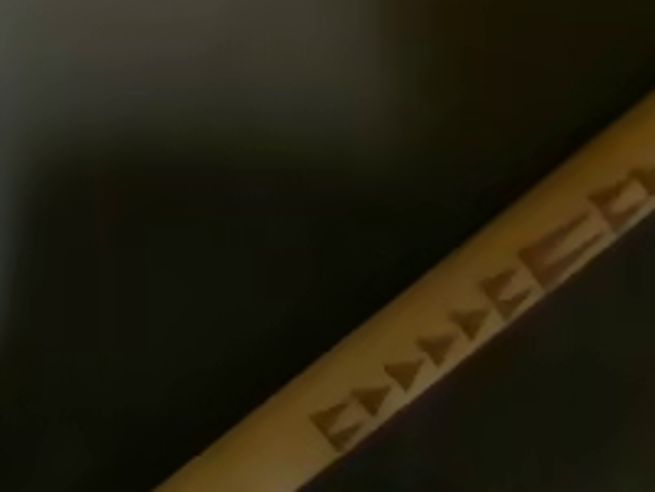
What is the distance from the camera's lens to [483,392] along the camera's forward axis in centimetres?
10.1

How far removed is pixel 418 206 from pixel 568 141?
0.048 ft

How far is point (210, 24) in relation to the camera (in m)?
0.094

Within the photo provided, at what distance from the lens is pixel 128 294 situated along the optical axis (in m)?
0.096

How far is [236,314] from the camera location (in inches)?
3.83

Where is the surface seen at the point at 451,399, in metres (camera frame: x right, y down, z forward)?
(0.011, 0.014, 0.101)

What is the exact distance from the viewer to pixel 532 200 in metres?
0.097

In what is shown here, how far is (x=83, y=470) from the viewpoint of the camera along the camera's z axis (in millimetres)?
97

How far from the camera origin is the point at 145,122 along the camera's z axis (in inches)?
3.71

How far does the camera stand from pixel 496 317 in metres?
0.095

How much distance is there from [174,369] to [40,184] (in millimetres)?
21

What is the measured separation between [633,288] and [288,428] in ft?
0.111

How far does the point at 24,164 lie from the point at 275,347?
0.093 feet

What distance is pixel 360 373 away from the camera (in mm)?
95

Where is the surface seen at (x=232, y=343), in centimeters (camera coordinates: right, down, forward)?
(-0.9, 0.9, 9.8)

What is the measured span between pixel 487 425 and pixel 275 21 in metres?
0.042

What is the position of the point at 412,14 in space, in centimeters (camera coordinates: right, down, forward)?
(0.7, -2.1, 9.6)
